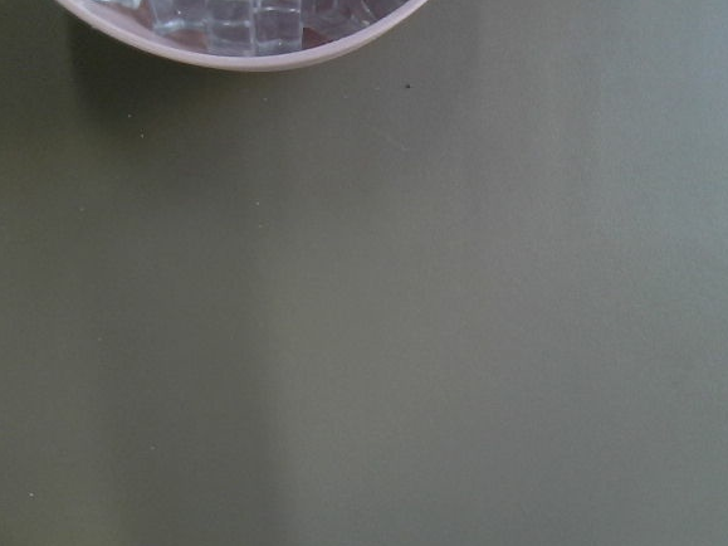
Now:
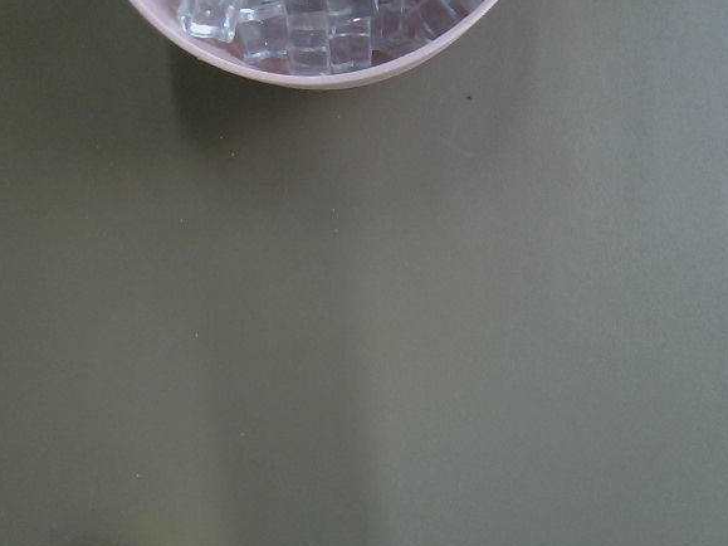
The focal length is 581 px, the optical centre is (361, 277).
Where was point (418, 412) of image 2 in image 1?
[346, 424]
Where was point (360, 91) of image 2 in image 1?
[289, 73]
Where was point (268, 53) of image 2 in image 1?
[182, 23]
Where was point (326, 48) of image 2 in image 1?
[250, 23]
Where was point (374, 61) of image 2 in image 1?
[304, 40]
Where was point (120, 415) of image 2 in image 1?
[8, 430]
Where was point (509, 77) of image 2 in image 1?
[452, 67]
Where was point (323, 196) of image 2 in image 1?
[246, 189]
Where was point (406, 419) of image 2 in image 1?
[334, 432]
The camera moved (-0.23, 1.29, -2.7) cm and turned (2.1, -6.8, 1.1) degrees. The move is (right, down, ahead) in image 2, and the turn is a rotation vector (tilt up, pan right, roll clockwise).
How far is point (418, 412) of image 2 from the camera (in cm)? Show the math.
Match in image 1: (346, 424)
Lens distortion: small
With the camera's turn undone = (346, 424) rotated by (-2.1, 6.8, -1.1) degrees = (418, 447)
Parallax in y = 447 - 412 = 35 px
Pixels from centre = 447 - 277 = 170 px
Depth = (focal length * move down - pixels from centre * move ahead) / parallax = (581 * 1.29 - 170 * (-2.7)) / 35 = (749.49 - (-459)) / 35 = 1208.49 / 35 = 34.5 cm
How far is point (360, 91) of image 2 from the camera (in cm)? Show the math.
Match in image 1: (289, 73)
Lens distortion: small
With the camera's turn undone = (289, 73) rotated by (-2.1, 6.8, -1.1) degrees = (355, 99)
Parallax in y = 99 - 91 = 8 px, too small to triangulate
Depth by eye ~ 32.8 cm
